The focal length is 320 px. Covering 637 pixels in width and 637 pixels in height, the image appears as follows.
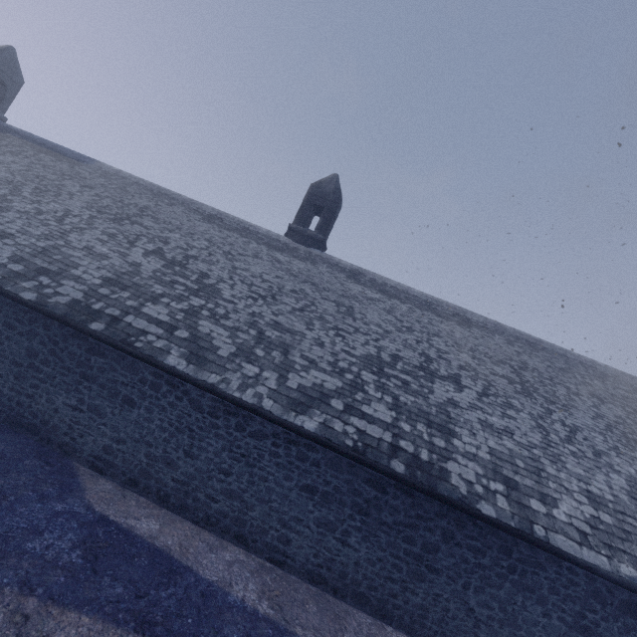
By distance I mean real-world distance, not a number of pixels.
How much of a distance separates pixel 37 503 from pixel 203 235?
10111 millimetres

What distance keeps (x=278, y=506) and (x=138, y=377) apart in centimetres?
445

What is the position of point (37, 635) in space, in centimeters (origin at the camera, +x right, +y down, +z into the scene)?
(-343, 387, 389)

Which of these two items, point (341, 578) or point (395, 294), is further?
point (395, 294)

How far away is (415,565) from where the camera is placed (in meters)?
6.80

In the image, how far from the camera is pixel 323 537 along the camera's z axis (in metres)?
6.96

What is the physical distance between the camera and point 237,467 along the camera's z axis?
7.28 metres

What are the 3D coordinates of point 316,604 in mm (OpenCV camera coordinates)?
(-50, 5699, 6344)

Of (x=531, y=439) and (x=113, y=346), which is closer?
(x=113, y=346)

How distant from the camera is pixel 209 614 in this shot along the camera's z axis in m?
5.14

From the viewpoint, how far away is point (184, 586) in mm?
5449

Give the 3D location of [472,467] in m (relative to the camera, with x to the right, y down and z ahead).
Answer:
(3.67, 3.55, 7.59)

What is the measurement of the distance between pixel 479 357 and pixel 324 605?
8792 mm

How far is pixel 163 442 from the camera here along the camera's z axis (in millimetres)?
7438

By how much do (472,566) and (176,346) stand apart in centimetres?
832

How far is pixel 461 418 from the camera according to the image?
28.7ft

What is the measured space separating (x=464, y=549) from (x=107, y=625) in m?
6.52

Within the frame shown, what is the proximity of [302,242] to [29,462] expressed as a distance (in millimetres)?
11719

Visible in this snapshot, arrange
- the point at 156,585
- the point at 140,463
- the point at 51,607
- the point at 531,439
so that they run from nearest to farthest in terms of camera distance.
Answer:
the point at 51,607, the point at 156,585, the point at 140,463, the point at 531,439

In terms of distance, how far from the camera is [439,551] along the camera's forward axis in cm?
682

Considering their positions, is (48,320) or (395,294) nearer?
(48,320)

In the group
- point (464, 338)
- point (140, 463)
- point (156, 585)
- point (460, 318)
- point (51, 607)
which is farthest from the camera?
point (460, 318)

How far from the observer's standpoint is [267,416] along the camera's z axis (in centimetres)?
724
